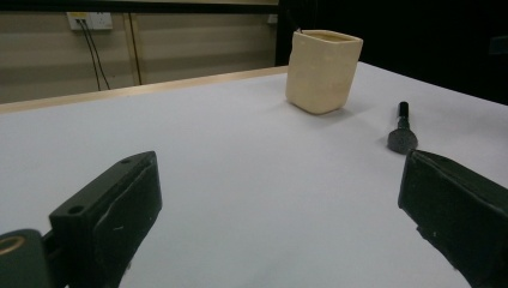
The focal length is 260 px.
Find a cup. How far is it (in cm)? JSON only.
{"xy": [325, 52], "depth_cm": 34.5}
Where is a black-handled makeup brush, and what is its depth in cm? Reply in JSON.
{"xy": [403, 141], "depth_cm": 31.7}
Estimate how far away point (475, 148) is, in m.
0.350
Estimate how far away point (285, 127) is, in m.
0.358
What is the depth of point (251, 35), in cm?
170.2
